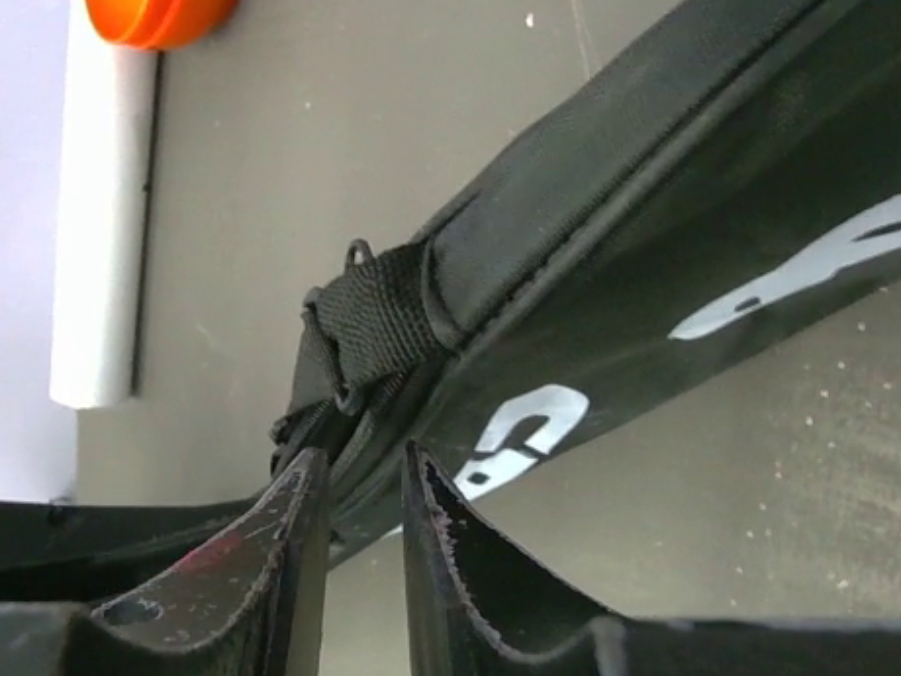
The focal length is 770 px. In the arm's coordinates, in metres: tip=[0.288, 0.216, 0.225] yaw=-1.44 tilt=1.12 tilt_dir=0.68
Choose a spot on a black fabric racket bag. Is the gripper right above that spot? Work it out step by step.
Black fabric racket bag: at (802, 136)
Going straight down, the gripper lands at: (769, 412)
Gap right in the image ≈ 0.070 m
Gap up in the image ≈ 0.055 m
Image right, in the arm's axes = (cos(yaw), sin(yaw)) = (cos(-1.44), sin(-1.44)) = (0.130, -0.991)
Image up, in the arm's axes = (-sin(yaw), cos(yaw)) = (0.991, 0.130)
Move = gap right × image right + gap up × image up = 0.070 × (0.130, -0.991) + 0.055 × (0.991, 0.130) = (0.064, -0.062) m
New position = tip + move = (0.288, 0.216) + (0.064, -0.062) = (0.352, 0.154) m
Distance to move = √(0.064² + (-0.062)²) = 0.089 m
Lined up (within 0.02 m)? 0.089 ≥ 0.02, so no
